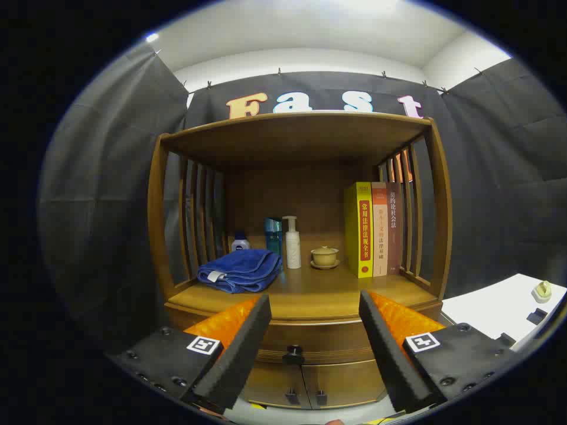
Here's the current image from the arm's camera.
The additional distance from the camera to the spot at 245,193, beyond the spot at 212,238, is 92mm.
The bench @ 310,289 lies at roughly 406mm from the camera.
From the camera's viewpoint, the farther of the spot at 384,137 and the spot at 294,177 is the spot at 294,177.
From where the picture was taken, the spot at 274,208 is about 679mm away.
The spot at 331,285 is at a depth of 423mm.
